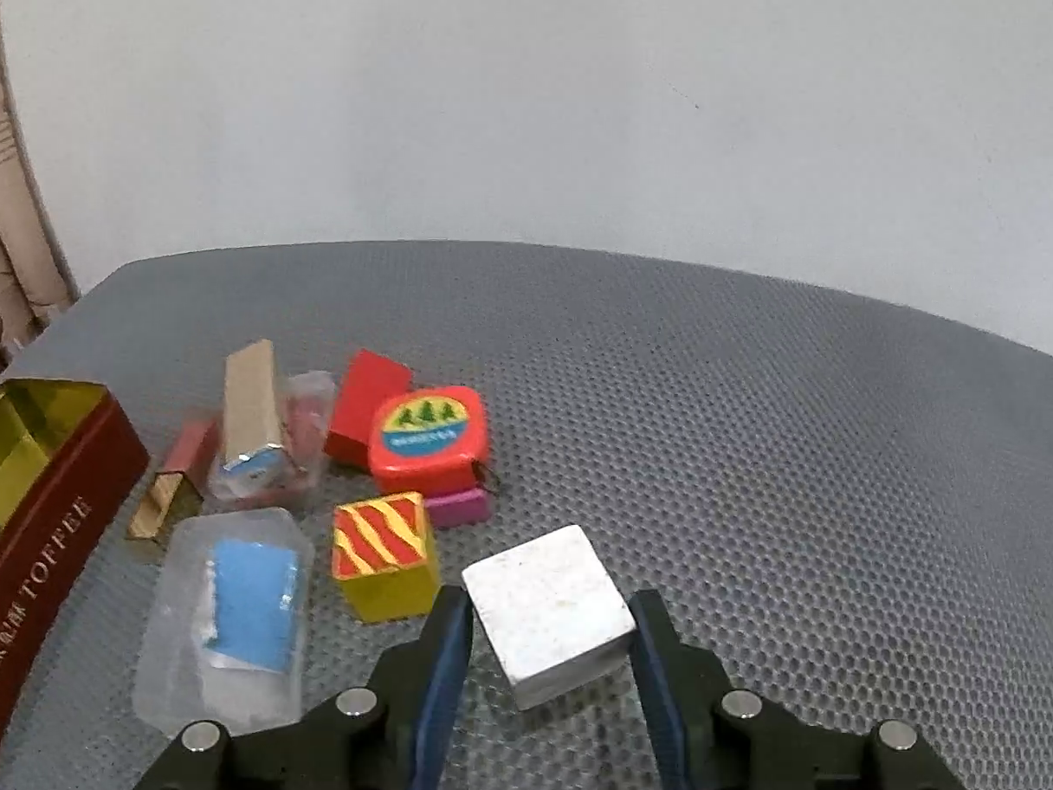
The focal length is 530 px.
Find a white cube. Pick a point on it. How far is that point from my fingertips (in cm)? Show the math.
Where the fingertips would meet: pixel (567, 588), depth ≈ 12.9 cm
White cube: pixel (549, 623), depth ≈ 11.4 cm
Forward = object depth - fingertip depth = 11.4 - 12.9 = -1.5 cm
Right of the fingertips ≈ -0.4 cm
Down from the fingertips ≈ 0.4 cm
Distance = √(forward² + right² + down²) = √((-1.5)² + (-0.4)² + 0.4²) = 1.6 cm
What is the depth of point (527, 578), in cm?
12.2
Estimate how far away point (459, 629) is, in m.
0.104
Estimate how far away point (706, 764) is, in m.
0.068
